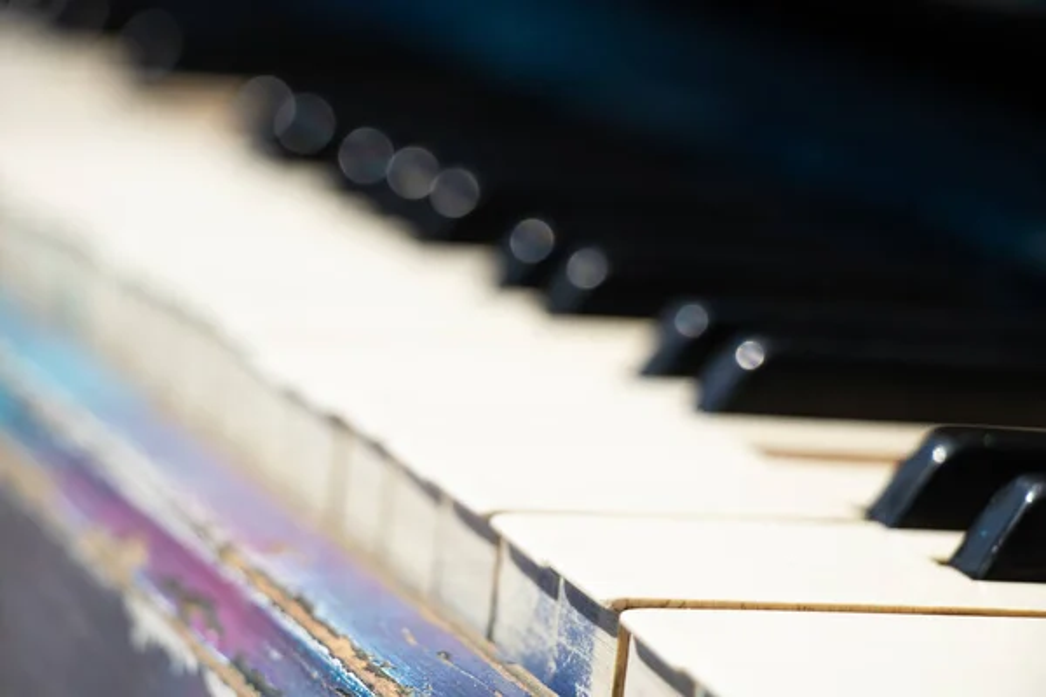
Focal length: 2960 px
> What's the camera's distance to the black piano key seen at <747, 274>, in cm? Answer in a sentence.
The distance between the lens and the black piano key seen at <747, 274> is 53.2 centimeters.
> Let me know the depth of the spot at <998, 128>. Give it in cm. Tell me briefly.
The spot at <998, 128> sits 55.8 centimeters from the camera.
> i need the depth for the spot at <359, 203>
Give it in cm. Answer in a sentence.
The spot at <359, 203> has a depth from the camera of 61.4 centimeters.
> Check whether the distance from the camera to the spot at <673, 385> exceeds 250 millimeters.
yes
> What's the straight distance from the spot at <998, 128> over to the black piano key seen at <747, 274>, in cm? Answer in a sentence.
The vector from the spot at <998, 128> to the black piano key seen at <747, 274> has a length of 6.2 centimeters.
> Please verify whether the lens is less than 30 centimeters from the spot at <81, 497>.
no
